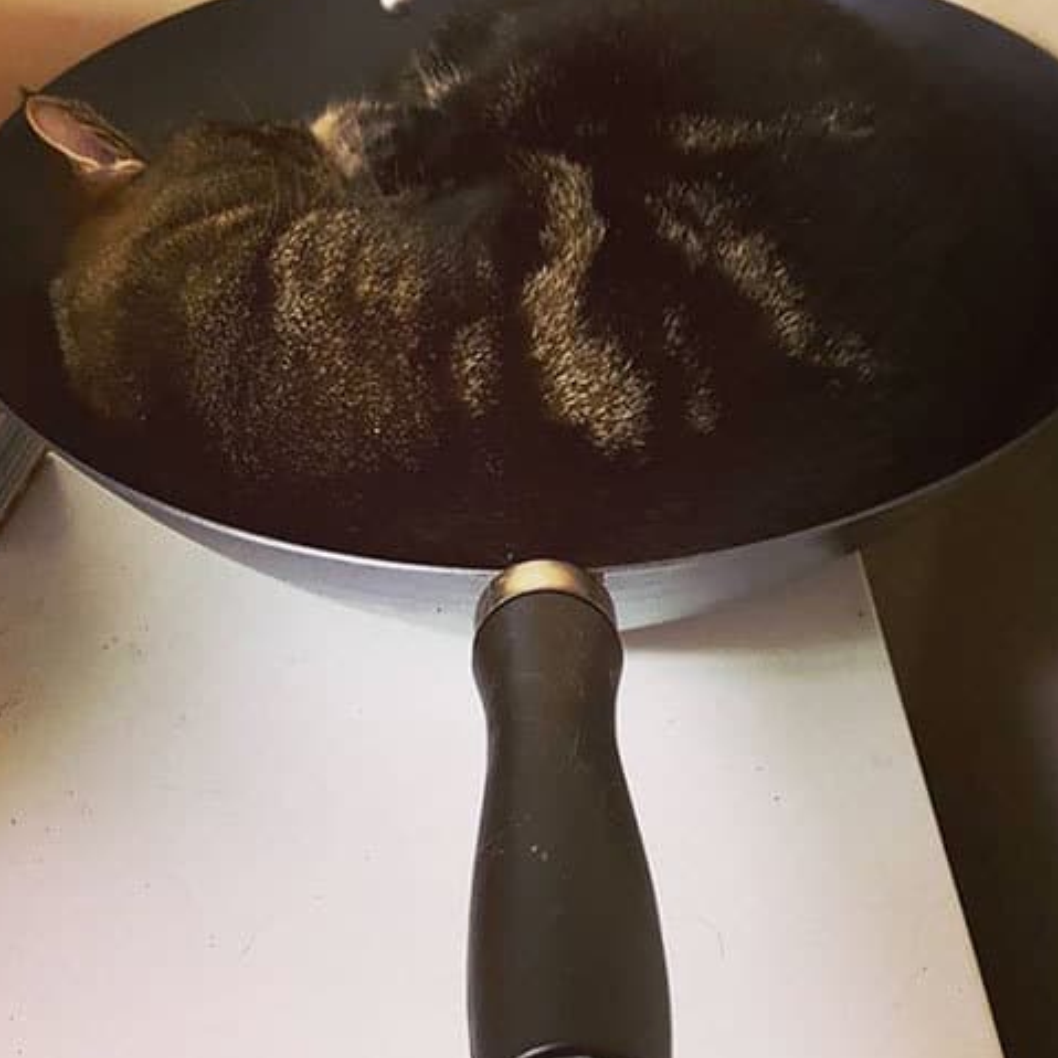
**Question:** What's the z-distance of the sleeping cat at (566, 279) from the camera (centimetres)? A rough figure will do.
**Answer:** 73 centimeters

